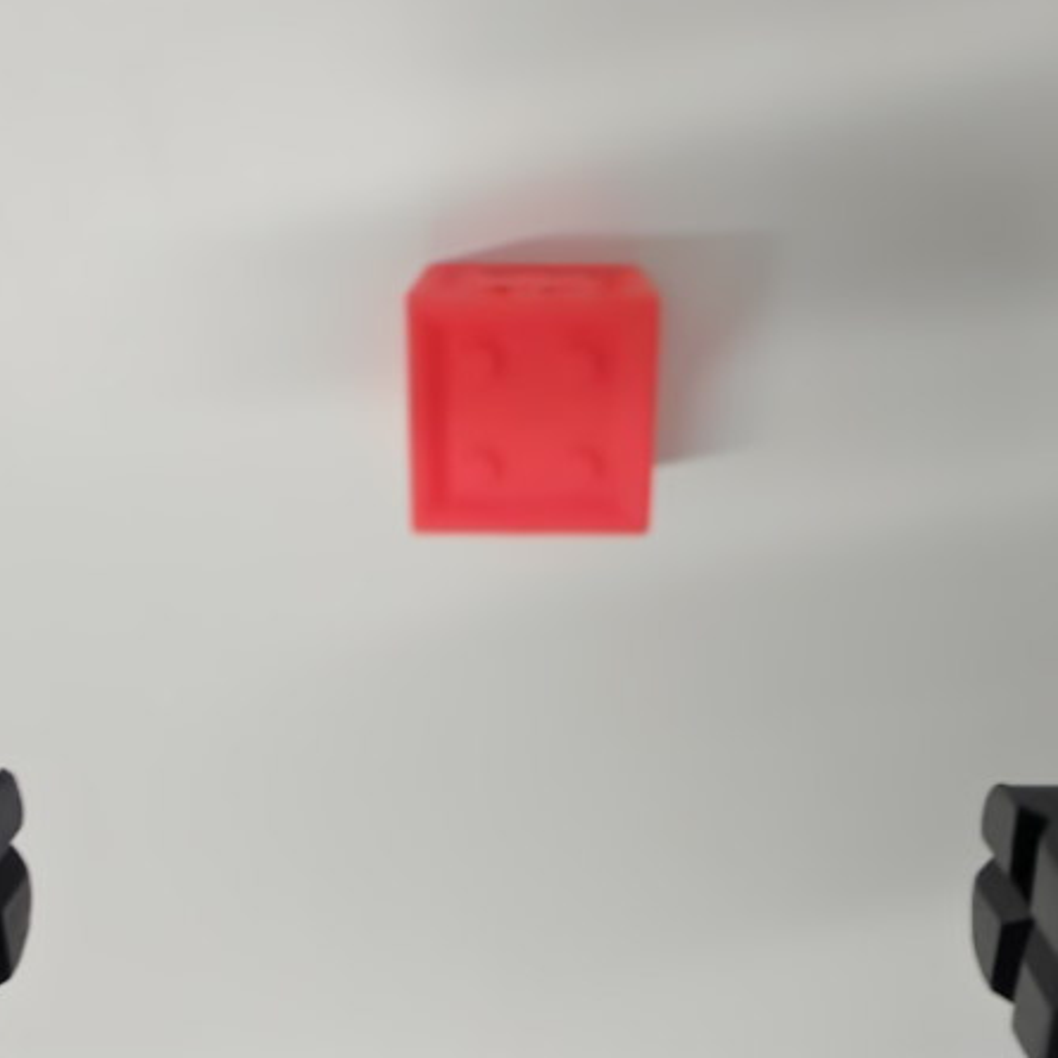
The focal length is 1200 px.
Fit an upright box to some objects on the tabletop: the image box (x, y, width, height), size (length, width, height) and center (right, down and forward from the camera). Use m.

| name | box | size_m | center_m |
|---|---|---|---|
| red plastic block | [409, 264, 250, 269] | [0.055, 0.052, 0.052] | [0.001, -0.034, 0.283] |

